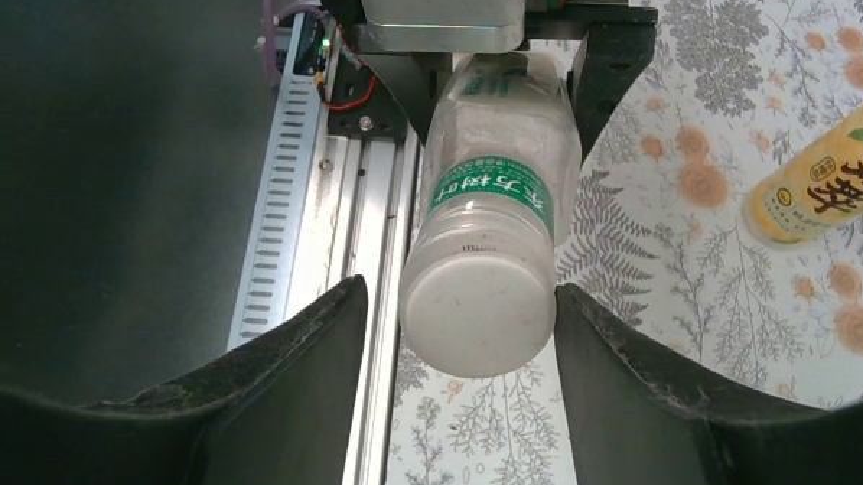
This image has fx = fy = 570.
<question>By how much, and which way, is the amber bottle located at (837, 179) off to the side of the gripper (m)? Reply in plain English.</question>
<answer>0.256 meters right or so.</answer>
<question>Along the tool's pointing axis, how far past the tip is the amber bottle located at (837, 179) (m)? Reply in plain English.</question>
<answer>I'd say 0.190 meters.</answer>
